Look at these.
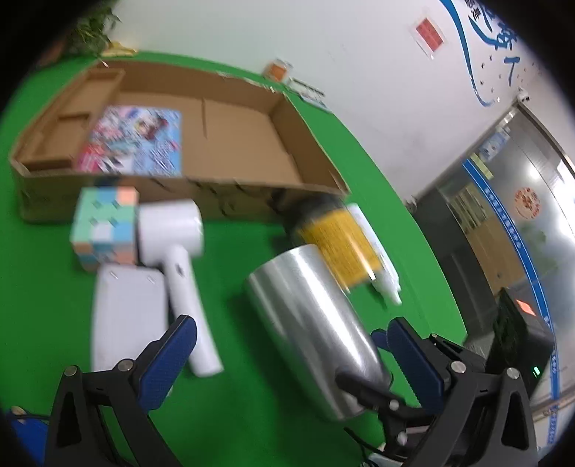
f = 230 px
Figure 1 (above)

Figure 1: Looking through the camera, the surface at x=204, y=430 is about 0.121 metres away.
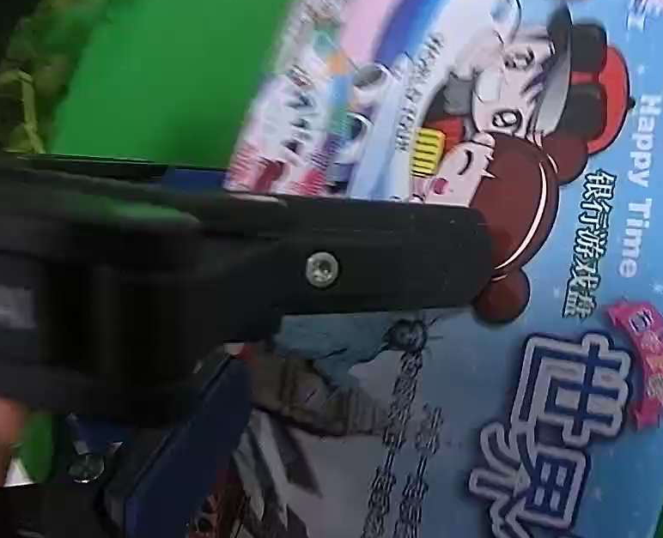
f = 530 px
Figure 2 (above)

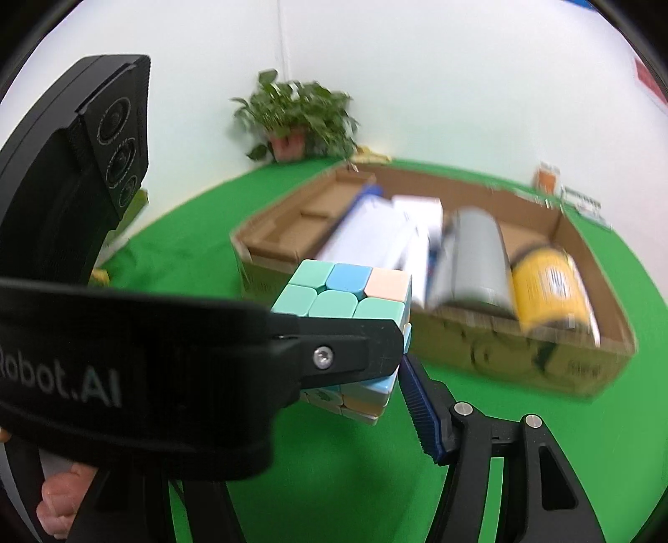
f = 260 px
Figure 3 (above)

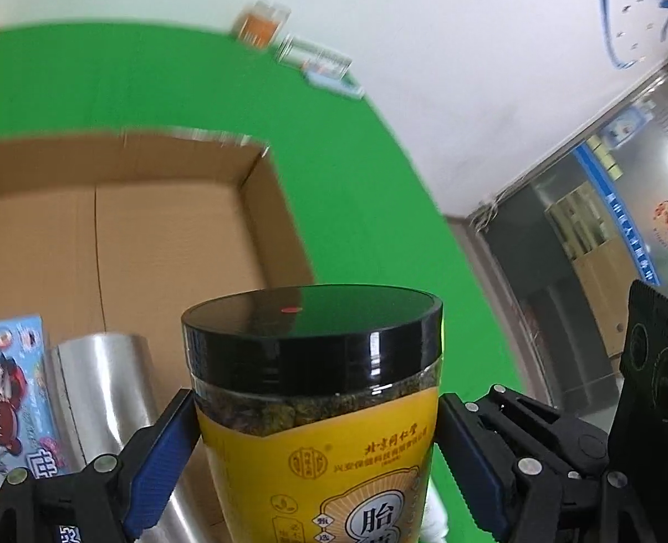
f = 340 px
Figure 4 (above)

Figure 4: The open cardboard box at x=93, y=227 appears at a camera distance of 0.259 metres.
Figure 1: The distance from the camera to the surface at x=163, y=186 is 0.173 metres.
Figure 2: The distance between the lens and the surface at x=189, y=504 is 0.085 metres.
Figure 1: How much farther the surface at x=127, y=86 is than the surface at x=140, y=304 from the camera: 0.149 metres.
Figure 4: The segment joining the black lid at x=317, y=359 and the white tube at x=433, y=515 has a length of 0.323 metres.
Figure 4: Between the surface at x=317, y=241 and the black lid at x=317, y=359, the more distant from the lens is the surface at x=317, y=241.
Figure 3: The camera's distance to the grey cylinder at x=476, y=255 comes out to 0.174 metres.
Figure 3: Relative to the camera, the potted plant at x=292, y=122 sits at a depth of 0.727 metres.
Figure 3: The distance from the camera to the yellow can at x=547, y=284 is 0.144 metres.
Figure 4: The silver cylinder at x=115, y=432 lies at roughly 0.140 metres from the camera.
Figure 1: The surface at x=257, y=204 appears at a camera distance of 0.247 metres.
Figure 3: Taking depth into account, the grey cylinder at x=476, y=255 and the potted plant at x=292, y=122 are 0.803 metres apart.
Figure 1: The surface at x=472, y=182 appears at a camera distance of 1.705 metres.
